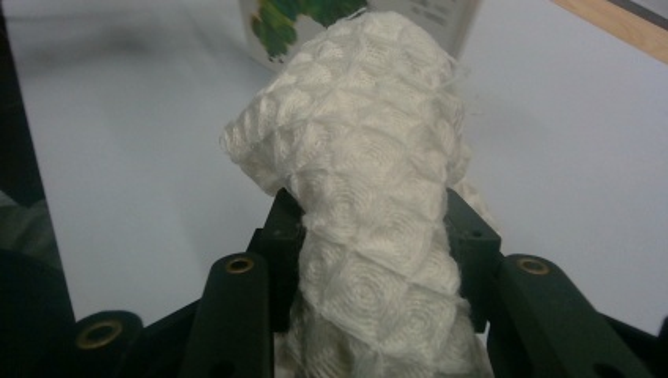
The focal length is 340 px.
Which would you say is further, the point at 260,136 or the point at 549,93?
the point at 549,93

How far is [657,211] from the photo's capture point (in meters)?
0.233

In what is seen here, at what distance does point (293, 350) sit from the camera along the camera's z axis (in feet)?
0.254

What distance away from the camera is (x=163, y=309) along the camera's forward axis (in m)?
0.198

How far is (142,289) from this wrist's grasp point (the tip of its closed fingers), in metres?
0.162

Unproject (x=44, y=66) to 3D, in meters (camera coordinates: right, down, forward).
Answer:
(-0.265, -0.112, 0.312)

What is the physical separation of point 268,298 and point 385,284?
0.022 metres

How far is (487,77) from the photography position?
305mm

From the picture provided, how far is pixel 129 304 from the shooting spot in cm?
19.9

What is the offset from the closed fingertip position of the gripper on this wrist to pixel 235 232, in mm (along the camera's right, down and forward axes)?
(-73, 22, 111)

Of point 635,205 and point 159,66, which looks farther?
point 159,66

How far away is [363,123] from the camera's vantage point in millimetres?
79

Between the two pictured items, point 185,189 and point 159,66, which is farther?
point 159,66

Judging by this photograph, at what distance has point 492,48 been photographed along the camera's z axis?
0.329 meters

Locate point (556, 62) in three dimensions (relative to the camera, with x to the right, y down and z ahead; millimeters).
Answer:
(210, -119, 319)

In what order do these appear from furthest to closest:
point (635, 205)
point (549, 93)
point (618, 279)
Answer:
point (549, 93) > point (635, 205) > point (618, 279)

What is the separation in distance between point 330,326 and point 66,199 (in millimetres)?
250

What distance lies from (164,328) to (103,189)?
0.730 feet

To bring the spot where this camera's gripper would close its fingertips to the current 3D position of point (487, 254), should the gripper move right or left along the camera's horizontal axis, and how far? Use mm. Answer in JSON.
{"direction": "right", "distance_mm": 24}

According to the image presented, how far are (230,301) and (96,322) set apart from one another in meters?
0.022

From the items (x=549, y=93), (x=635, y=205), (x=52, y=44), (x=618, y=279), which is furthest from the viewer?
(x=52, y=44)

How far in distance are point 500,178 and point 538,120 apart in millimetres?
74

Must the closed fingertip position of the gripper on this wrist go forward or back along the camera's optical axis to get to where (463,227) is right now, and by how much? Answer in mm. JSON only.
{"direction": "back", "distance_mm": 36}

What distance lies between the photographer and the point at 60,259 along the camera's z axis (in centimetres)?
23.5

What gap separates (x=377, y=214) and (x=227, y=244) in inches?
6.66

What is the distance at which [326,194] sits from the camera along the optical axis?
0.075 meters

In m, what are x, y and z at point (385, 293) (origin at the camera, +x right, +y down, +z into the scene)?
(0.010, 0.020, 0.066)
